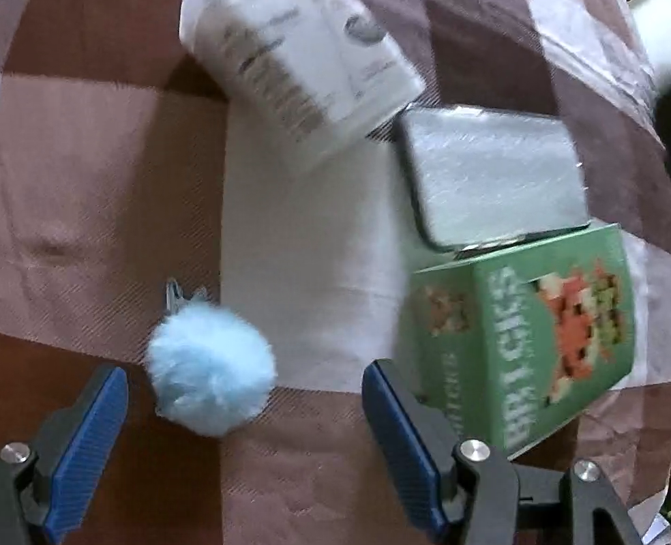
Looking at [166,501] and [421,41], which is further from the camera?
[421,41]

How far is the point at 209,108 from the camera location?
15.4cm

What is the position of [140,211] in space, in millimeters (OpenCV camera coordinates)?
(-71, -23, 141)

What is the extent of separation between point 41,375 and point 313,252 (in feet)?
0.375

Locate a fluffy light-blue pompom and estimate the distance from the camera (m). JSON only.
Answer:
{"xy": [211, 373], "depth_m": 0.117}

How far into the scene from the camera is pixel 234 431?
0.146 metres

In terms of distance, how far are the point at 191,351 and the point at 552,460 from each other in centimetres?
21.2

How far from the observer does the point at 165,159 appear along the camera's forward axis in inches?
5.74

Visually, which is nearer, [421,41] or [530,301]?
[530,301]

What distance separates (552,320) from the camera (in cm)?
15.1

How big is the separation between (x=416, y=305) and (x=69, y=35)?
191 mm

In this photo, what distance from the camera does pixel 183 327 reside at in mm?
121

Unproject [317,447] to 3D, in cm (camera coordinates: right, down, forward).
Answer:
(-0.5, 6.9, 15.7)

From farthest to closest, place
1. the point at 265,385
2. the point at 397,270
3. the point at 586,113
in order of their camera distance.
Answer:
the point at 586,113
the point at 397,270
the point at 265,385

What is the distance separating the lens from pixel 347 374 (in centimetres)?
16.4

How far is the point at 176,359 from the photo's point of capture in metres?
0.116

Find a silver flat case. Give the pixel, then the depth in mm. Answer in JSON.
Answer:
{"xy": [492, 174], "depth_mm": 196}

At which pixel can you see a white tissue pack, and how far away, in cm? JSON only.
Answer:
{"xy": [301, 51], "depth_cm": 12.7}

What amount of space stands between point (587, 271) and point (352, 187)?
112 mm

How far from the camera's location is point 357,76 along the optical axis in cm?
13.5
